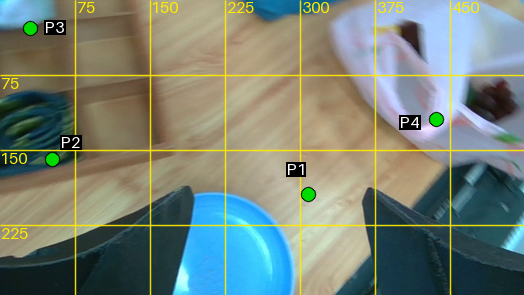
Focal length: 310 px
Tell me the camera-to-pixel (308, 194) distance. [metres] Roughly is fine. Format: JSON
{"value_m": 0.43}
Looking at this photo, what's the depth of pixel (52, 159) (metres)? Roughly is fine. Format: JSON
{"value_m": 0.33}
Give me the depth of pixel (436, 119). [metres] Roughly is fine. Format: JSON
{"value_m": 0.27}
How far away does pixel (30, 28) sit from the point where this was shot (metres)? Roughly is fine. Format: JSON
{"value_m": 0.37}
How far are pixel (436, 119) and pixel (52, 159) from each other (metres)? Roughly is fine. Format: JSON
{"value_m": 0.38}
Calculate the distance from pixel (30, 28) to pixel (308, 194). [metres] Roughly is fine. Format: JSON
{"value_m": 0.39}
